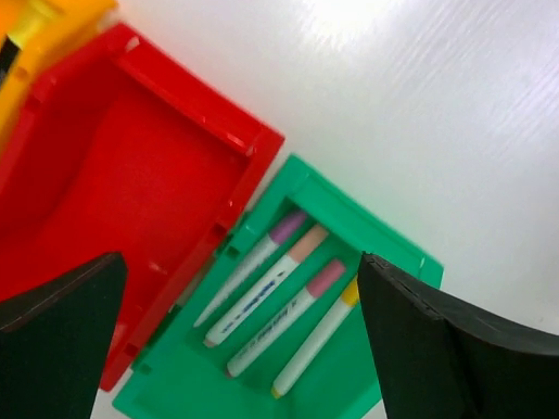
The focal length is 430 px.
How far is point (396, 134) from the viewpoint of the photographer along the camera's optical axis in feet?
0.917

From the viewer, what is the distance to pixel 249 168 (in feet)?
0.761

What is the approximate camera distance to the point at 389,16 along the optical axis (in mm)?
263

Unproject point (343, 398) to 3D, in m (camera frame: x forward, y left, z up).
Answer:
(0.253, -0.038, -0.113)

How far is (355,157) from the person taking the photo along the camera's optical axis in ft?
0.933

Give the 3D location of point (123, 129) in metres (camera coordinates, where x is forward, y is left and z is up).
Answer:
(0.284, 0.106, 0.054)

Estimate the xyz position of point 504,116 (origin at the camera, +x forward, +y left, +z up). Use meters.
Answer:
(0.274, -0.141, 0.058)

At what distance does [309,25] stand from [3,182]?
19.9 cm

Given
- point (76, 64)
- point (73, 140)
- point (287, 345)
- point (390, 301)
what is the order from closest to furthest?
point (390, 301)
point (76, 64)
point (73, 140)
point (287, 345)

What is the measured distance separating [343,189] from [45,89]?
0.186 m

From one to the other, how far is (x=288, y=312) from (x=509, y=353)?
0.797ft

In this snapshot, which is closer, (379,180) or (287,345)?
(379,180)

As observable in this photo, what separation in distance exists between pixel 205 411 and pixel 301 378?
0.248ft

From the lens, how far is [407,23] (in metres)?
0.263

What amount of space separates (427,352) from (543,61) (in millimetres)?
248

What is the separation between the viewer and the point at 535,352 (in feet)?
0.208

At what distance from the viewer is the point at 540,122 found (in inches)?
10.81

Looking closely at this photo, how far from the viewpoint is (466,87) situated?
27.1 centimetres

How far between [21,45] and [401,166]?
254 mm

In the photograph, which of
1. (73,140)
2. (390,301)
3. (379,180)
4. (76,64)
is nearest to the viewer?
(390,301)

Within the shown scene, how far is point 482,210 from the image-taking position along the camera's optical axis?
0.289m

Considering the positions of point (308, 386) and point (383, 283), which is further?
point (308, 386)

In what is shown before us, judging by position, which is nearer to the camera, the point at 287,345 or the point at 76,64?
the point at 76,64
